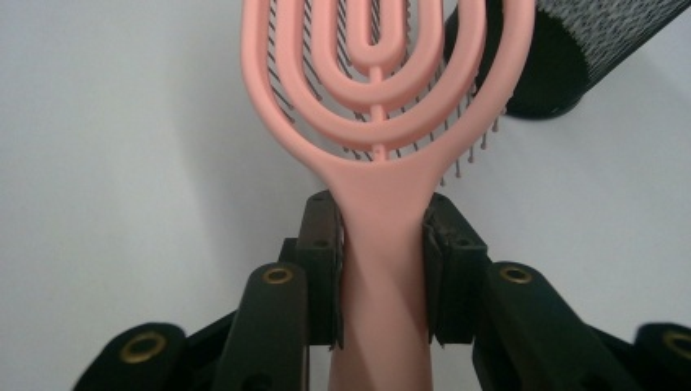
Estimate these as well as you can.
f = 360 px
Question: Straight-line distance, the spot at (x=675, y=215) to the spot at (x=215, y=56)? Answer in cm. Round it. Number only.
Answer: 24

Question: Which of the spot at (x=235, y=92) and the spot at (x=75, y=233) is at the greater distance from the camera?
Answer: spot at (x=235, y=92)

Question: Where along the depth axis is the spot at (x=215, y=56), counting from the camera? Answer in cm. Round it. Number only.
Answer: 17

Question: For this image, determine the depth of the spot at (x=675, y=215). Answer in cm. Round it. Number only.
Answer: 17

